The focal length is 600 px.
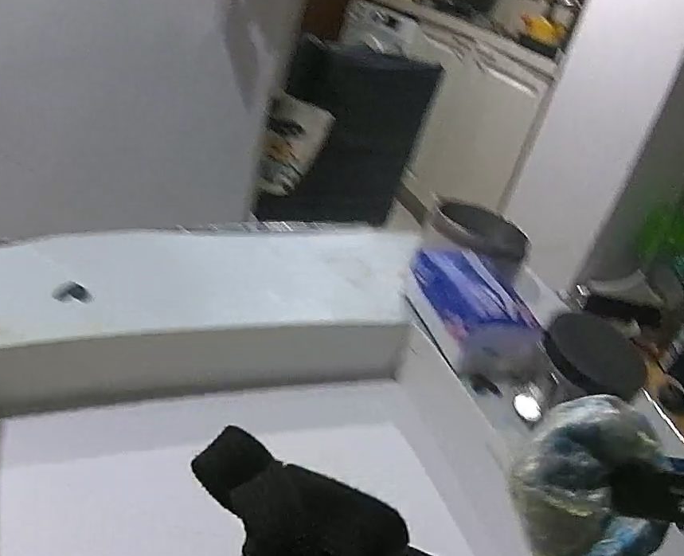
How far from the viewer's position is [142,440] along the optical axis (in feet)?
1.154

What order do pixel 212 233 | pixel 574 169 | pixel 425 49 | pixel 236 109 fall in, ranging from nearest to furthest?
pixel 212 233 → pixel 236 109 → pixel 574 169 → pixel 425 49

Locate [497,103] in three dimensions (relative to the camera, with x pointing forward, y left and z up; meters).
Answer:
(2.154, -0.581, 0.690)

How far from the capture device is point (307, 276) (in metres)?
0.572

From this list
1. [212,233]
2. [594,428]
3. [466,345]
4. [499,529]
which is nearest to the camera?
[594,428]

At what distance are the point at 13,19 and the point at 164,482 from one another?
37.32 inches

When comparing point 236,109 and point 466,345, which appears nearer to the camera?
point 466,345

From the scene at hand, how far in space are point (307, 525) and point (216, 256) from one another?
1.512 ft

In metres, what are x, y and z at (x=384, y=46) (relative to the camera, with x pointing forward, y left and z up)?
(2.795, -0.215, 1.166)

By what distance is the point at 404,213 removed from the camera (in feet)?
8.877

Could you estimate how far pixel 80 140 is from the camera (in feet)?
3.499

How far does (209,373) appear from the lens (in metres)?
0.400

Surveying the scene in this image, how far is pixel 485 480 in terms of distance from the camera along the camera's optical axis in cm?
36.9

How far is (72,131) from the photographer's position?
105.1cm

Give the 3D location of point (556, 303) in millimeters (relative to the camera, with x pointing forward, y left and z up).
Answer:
(672, -252, -22)

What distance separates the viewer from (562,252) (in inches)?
74.02

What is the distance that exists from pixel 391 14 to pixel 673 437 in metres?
2.645

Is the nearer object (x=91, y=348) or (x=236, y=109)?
(x=91, y=348)

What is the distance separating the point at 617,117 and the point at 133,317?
1663mm

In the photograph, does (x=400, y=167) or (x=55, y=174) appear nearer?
(x=55, y=174)

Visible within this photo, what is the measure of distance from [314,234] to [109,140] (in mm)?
659

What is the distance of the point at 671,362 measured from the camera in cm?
158.9

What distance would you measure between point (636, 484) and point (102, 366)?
0.317 metres
